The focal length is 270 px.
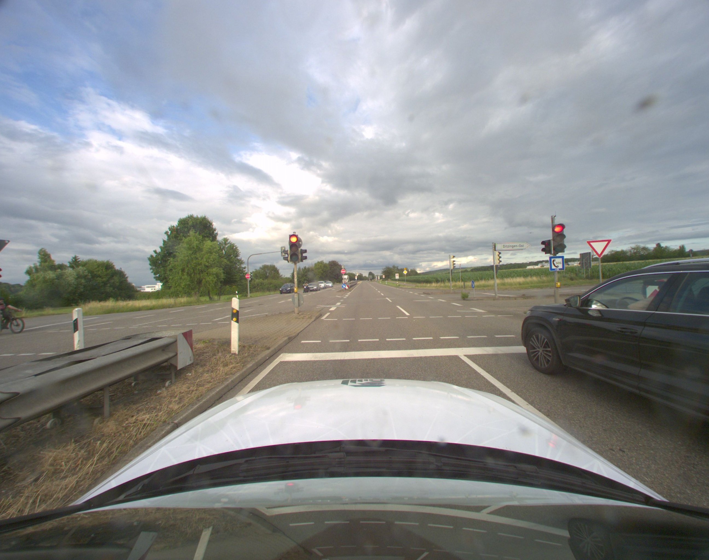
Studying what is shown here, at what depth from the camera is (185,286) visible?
32349mm

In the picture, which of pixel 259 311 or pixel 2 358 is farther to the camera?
pixel 259 311

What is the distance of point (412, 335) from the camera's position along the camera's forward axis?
23.1ft

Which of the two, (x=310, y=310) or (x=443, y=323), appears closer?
(x=443, y=323)

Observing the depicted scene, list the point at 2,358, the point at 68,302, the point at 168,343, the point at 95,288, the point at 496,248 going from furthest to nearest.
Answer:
1. the point at 95,288
2. the point at 68,302
3. the point at 496,248
4. the point at 2,358
5. the point at 168,343

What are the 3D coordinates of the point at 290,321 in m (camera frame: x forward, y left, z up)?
(9.80, 2.56, -1.59)

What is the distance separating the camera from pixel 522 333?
4.63 m

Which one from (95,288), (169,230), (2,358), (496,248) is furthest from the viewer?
(95,288)

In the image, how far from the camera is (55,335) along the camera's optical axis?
10.6 meters

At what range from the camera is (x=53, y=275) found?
2593 inches

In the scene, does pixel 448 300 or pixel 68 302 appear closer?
pixel 448 300

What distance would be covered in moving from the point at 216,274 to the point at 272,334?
100 ft

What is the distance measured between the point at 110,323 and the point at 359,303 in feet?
45.0

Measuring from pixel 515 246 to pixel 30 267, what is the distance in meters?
102

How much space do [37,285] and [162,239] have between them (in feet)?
206

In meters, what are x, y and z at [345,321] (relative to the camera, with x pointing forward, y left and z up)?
(9.88, 0.51, -1.56)

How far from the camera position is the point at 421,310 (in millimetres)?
12776

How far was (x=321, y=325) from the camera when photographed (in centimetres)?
915

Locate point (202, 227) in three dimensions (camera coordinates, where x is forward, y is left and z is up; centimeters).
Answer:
(3803, 2248, 716)

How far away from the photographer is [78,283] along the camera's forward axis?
70.6m

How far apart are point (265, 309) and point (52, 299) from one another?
87.4 m

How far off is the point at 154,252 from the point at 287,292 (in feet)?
58.0

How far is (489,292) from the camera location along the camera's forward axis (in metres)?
26.7
